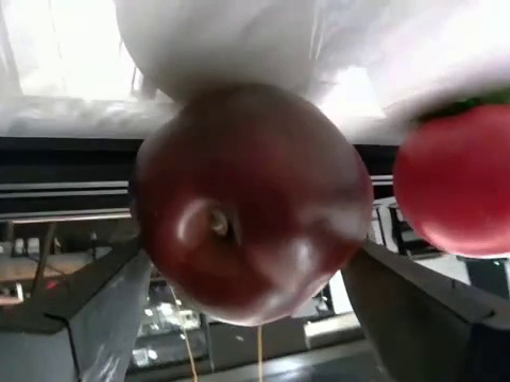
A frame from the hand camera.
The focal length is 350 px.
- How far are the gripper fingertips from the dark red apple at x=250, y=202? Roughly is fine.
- 0.03 m.
